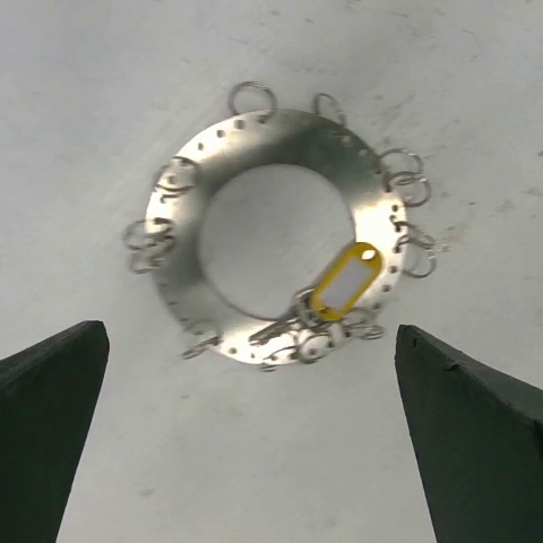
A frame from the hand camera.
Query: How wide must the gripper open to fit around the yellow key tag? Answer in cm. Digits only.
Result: 2.4
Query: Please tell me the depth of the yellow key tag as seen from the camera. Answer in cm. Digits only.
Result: 27.1
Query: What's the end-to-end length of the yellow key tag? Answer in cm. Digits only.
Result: 4.9
